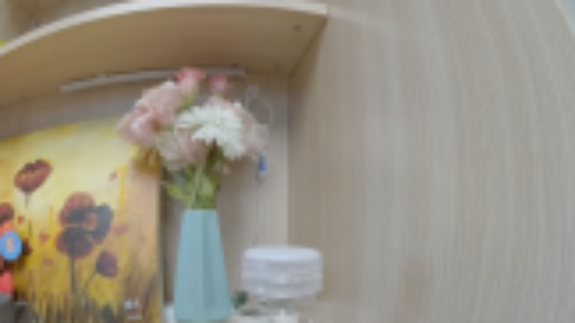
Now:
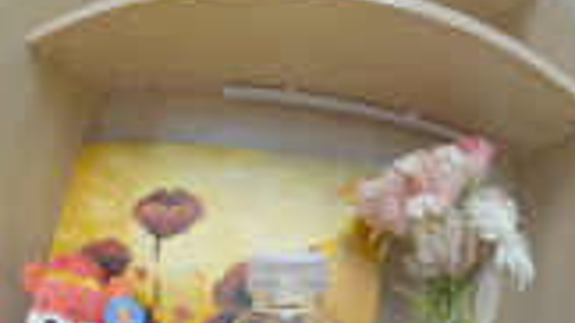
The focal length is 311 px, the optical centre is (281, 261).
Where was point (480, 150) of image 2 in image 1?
[189, 77]
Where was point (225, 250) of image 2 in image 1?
[64, 189]
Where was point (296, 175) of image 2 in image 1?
[103, 130]
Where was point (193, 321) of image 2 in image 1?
[50, 240]
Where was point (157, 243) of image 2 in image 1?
[27, 196]
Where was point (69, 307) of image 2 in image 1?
out of view
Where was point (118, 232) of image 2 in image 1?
[6, 197]
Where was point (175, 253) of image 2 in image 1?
[37, 200]
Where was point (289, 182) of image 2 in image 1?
[99, 136]
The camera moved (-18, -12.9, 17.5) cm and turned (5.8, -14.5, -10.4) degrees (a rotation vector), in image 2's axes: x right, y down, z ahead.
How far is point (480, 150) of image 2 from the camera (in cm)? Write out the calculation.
Same point in image 1: (189, 77)
Lens distortion: too large to triangulate
Depth by eye ~ 24.1 cm
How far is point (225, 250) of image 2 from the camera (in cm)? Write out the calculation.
Same point in image 1: (64, 189)
Lens distortion: too large to triangulate
Depth by eye ~ 39.0 cm
